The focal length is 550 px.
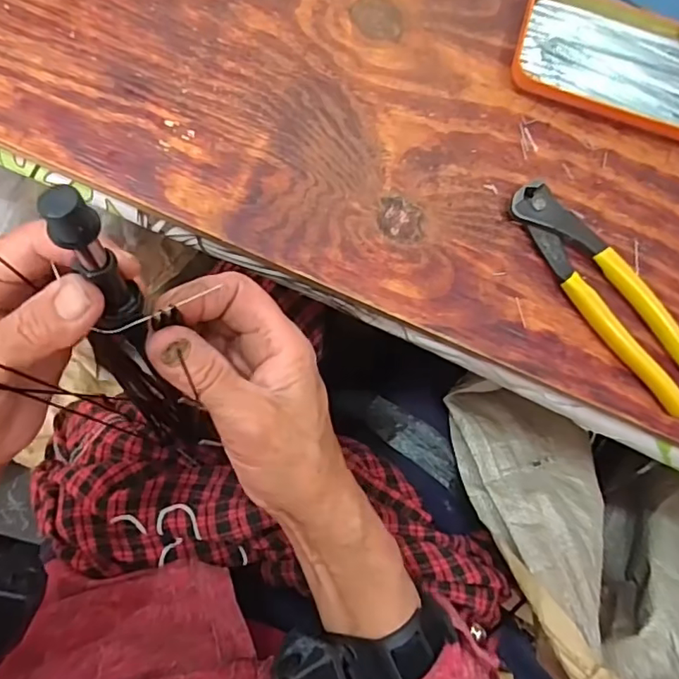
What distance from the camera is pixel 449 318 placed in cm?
34.1

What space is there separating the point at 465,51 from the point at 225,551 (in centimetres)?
40.4

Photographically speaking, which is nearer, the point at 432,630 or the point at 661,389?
the point at 432,630

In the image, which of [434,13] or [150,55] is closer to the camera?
[150,55]

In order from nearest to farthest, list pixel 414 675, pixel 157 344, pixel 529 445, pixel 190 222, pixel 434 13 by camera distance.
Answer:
pixel 157 344
pixel 414 675
pixel 190 222
pixel 434 13
pixel 529 445

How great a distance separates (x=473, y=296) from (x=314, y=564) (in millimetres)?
182

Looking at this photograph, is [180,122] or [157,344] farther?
[180,122]

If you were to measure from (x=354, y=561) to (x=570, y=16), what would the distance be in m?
0.36

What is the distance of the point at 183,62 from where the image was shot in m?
0.34

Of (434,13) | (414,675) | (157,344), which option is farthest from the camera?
(434,13)

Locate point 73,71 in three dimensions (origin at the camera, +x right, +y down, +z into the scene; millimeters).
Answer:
(-162, -163, 326)

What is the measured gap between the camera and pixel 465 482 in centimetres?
51.6

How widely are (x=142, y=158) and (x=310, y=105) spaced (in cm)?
10.9

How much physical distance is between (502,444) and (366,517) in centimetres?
27.1

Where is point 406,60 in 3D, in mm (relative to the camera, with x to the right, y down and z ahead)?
(43, -182, 359)

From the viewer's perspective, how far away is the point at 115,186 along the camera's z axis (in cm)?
32.2

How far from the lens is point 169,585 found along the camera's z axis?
390 millimetres

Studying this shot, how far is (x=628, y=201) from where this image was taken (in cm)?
36.8

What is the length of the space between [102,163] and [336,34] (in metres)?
0.17

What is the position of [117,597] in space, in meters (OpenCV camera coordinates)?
(-0.158, 0.184, 0.392)

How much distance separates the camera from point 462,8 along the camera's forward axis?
374mm

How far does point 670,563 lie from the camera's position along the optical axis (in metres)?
0.56

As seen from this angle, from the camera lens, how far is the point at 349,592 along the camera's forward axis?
29.7 cm
